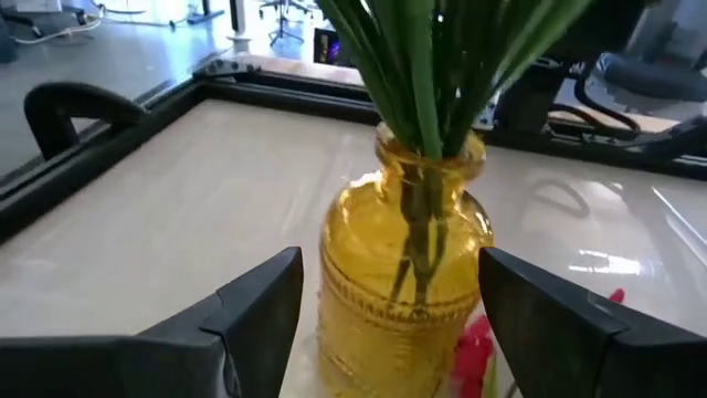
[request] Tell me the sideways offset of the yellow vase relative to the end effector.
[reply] Right 0.4 cm.
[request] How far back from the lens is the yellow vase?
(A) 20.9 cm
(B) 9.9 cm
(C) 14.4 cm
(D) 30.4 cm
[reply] B
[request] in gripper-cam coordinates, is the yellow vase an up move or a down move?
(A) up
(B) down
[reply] A
